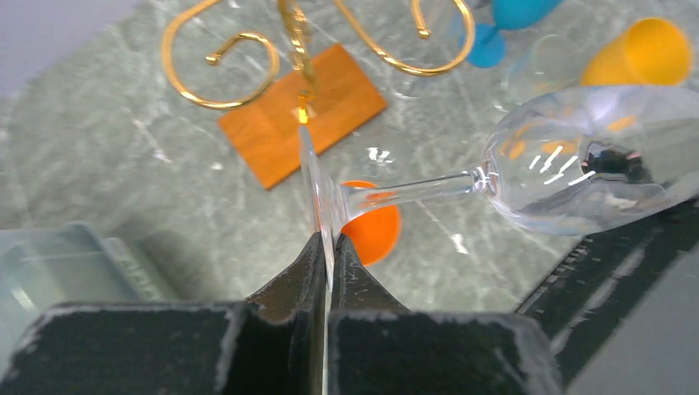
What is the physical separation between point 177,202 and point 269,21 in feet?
0.99

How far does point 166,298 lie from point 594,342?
571mm

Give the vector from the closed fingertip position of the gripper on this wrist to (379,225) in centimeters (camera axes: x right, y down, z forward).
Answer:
(3.6, 0.8, 19.8)

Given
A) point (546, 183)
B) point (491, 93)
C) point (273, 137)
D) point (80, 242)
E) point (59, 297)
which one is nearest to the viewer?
point (546, 183)

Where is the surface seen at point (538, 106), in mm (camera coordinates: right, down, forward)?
(87, -43, 162)

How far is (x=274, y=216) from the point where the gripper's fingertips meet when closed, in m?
0.36

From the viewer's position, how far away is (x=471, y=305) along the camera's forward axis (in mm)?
500

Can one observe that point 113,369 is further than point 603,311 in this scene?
No

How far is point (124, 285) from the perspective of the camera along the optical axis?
358 millimetres

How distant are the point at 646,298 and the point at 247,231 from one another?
0.59m

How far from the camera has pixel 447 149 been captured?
529 mm

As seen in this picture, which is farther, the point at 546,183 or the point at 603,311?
the point at 603,311

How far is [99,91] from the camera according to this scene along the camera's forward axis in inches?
19.75

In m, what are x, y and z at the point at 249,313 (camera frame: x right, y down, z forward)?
(-0.010, 0.012, 0.036)

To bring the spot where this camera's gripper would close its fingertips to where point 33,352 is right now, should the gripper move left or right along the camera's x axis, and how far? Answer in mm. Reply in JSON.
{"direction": "left", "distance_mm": 22}

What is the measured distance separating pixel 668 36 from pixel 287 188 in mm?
493

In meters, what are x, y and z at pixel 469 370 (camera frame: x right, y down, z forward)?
(0.010, 0.015, 0.031)

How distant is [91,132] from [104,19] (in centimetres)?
16.7

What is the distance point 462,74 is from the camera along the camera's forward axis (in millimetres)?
549

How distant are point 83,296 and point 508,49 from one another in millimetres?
635

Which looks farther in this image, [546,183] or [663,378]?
[663,378]

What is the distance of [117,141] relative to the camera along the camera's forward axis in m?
0.49

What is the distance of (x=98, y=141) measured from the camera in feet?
1.61

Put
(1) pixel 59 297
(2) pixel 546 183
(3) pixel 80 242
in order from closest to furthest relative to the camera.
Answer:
(2) pixel 546 183 < (1) pixel 59 297 < (3) pixel 80 242

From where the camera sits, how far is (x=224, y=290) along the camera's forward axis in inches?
18.78

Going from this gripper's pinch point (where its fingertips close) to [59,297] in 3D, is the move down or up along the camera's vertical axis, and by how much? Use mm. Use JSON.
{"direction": "down", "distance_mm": 61}

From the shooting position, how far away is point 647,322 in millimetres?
512
